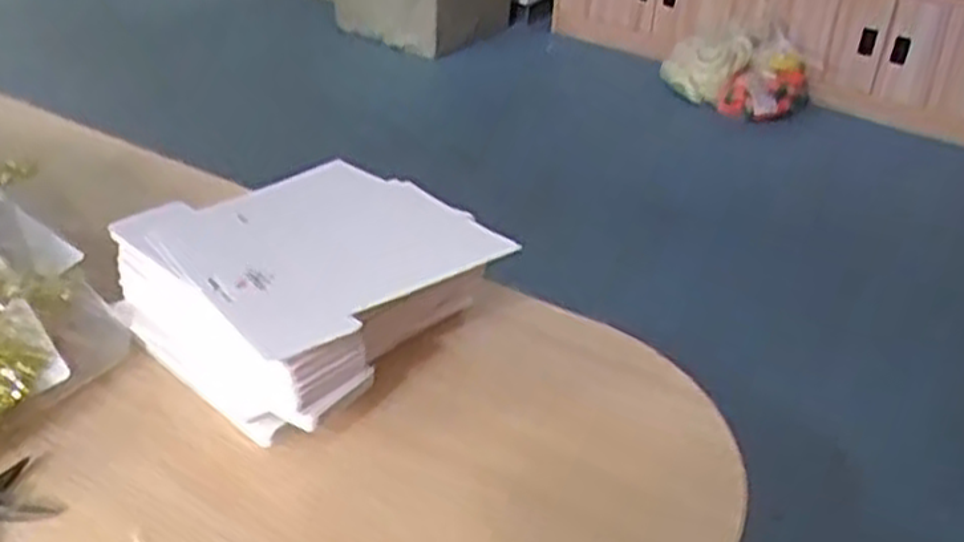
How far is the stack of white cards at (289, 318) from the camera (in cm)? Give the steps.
Edges: (178, 377), (419, 187)
True span ≈ 19.6 cm
Span in the image = √((419 - 178)² + (377 - 187)²) = 307 px
Focal length ≈ 940 px
Distance from the camera = focal length · true span / span in the image = 940 · 19.6 / 307 = 60.0 cm
